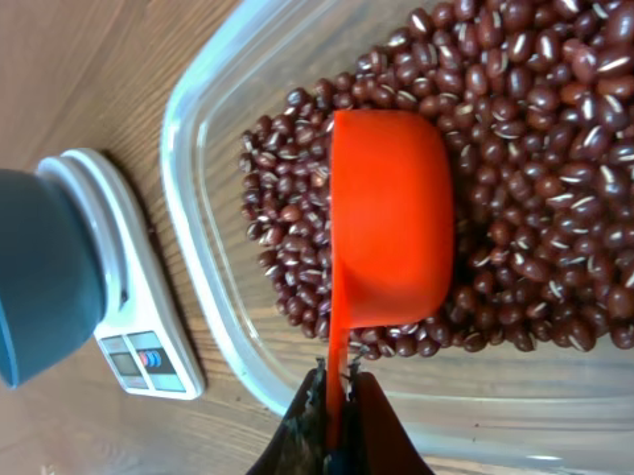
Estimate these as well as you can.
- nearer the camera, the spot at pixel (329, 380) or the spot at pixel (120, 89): The spot at pixel (329, 380)
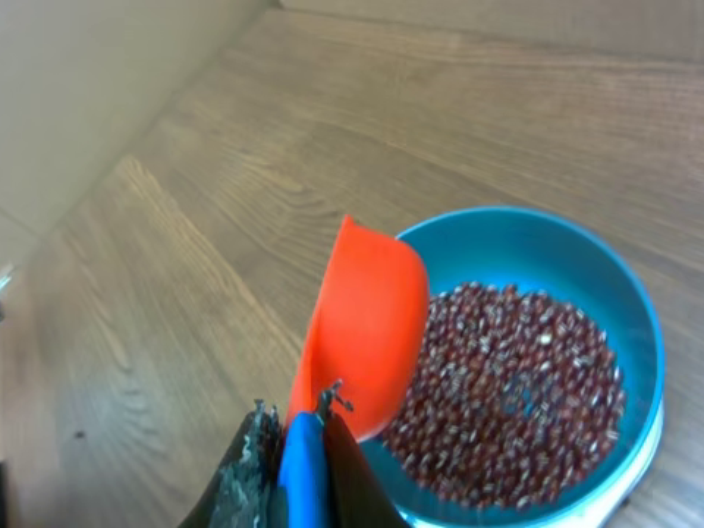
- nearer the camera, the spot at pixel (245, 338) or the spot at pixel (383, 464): The spot at pixel (383, 464)
